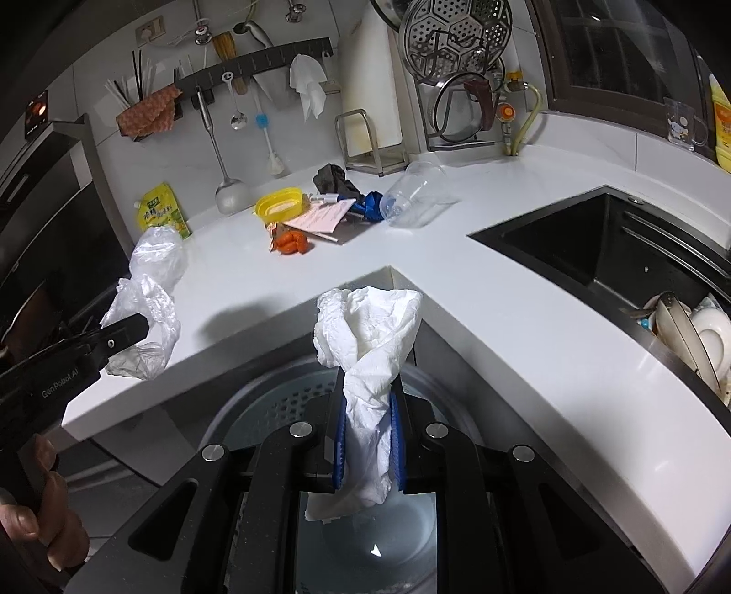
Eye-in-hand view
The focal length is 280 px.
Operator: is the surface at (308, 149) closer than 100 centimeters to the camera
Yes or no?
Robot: Yes.
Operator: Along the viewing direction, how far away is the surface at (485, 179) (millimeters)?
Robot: 455 millimeters, roughly.
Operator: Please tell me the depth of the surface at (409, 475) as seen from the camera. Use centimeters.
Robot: That's 6.5 centimeters.
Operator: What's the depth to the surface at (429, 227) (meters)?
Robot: Maybe 0.323 meters.
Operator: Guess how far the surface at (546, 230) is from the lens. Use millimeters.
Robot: Maybe 309 millimeters.
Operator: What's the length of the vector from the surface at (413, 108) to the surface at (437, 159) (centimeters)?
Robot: 13.4 centimeters or so.
